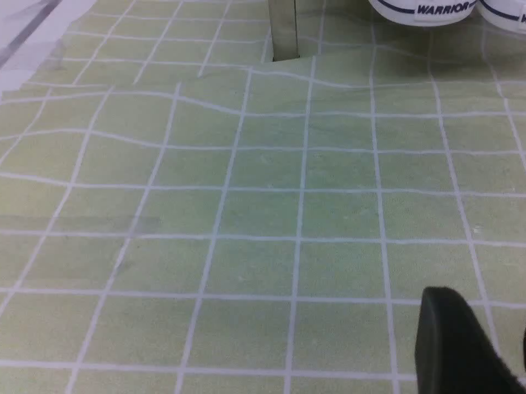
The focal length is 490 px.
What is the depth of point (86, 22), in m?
0.468
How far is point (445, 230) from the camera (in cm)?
28.2
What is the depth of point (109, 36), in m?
0.450
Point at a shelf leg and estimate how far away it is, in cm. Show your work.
Location: (283, 30)
Edge pixels: (270, 31), (297, 29)
Size in pixels = sqrt((297 - 270)^2 + (31 - 29)^2) = 27 px
Real size: about 2.1 cm
Distance = focal length * real size / size in pixels = 490 * 2.1 / 27 = 38.1 cm
